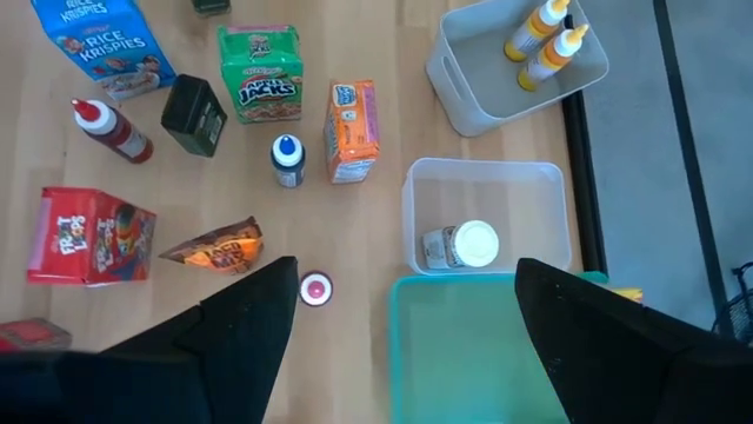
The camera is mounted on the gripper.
the red cereal box located at (95, 231) L/R: left
side offset the red sauce bottle located at (106, 125) (centimetres; positive means right): -25.1
the red sauce bottle located at (106, 125) camera depth (centimetres): 33.9
